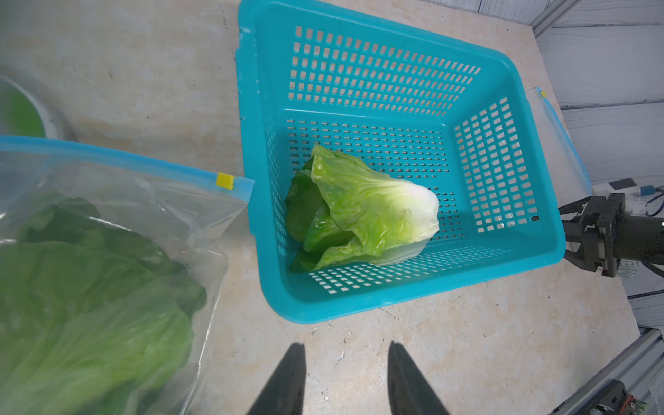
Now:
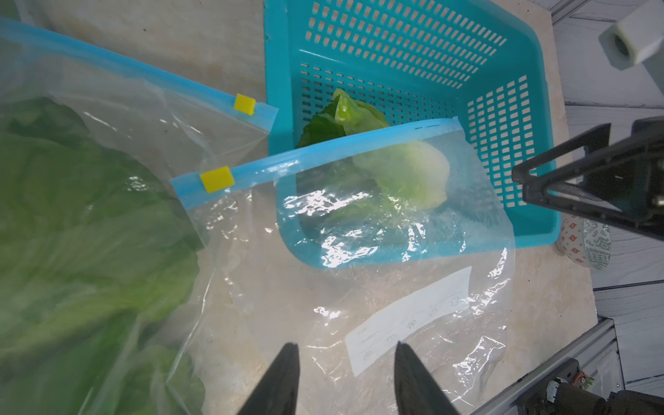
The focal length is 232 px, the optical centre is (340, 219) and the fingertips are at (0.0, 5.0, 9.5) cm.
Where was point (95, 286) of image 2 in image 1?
[98, 363]
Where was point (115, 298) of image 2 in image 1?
[117, 371]
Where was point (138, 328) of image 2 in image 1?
[136, 399]
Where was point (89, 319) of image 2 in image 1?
[94, 394]
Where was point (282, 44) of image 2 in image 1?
[256, 120]
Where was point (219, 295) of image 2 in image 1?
[221, 350]
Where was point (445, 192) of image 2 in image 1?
[436, 223]
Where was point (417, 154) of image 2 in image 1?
[398, 196]
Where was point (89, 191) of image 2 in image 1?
[89, 280]
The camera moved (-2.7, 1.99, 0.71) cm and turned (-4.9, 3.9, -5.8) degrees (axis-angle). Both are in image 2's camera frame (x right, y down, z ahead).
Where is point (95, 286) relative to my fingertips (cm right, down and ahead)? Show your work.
Match in image 1: (98, 363)
Lens distortion: small, but non-square pixels can throw off triangulation
Depth by eye ≈ 12.4 cm
Right of the camera ≈ -13.1 cm
Down from the camera ≈ 3.3 cm
Offset = (right, down, depth) − fingertips = (-13.1, 3.3, 12.4) − (0.0, 5.0, 9.5) = (-13.1, -1.7, 2.9) cm
Would closing now pinch that exact spot? no
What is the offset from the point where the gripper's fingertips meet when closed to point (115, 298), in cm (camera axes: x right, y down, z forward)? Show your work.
Match in image 1: (117, 371)
Lens distortion: small
Corrected for the turn = (117, 371) rotated by (4.9, -3.9, 5.8) degrees = (83, 330)
Parallax in x = 83 − 115 = -32 px
Pixels from centre = 83 − 340 = -257 px
Depth = (focal length × move right − pixels from centre × move ahead) / parallax = (232 × (-2.7) − (-257) × 0.71) / (-32) = (-626.4 − (-182.47)) / (-32) = -443.93 / (-32) = 13.9 cm
Right of the camera ≈ -13.5 cm
Down from the camera ≈ 4.4 cm
Offset = (right, down, depth) − fingertips = (-13.5, 4.4, 13.9) − (0.0, 5.0, 9.5) = (-13.5, -0.6, 4.4) cm
Would closing now pinch that exact spot? no
